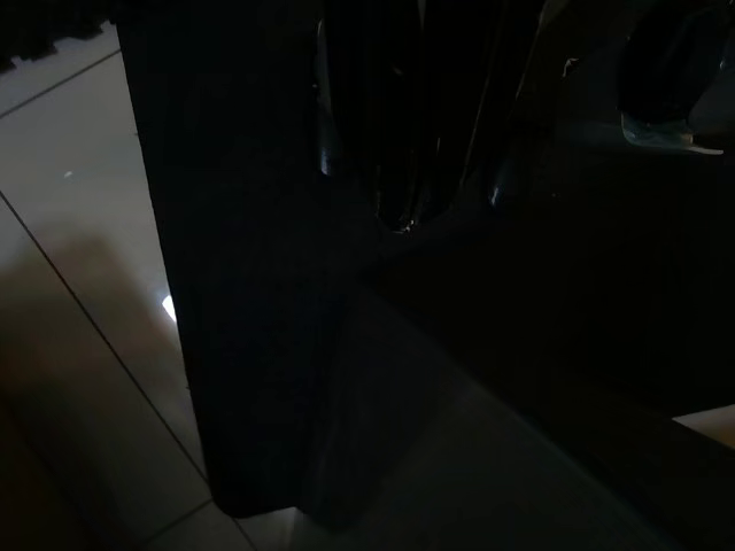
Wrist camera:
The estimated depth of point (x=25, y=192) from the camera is 55.3 centimeters.
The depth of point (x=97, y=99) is 55.4 centimeters.
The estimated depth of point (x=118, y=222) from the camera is 57.8 centimeters.
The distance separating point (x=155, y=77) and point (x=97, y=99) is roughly 7.5 centimeters.
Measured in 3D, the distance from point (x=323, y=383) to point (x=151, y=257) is 28.4 centimeters.
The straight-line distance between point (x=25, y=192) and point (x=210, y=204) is 21.8 centimeters.
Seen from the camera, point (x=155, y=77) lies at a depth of 56.4 centimeters.
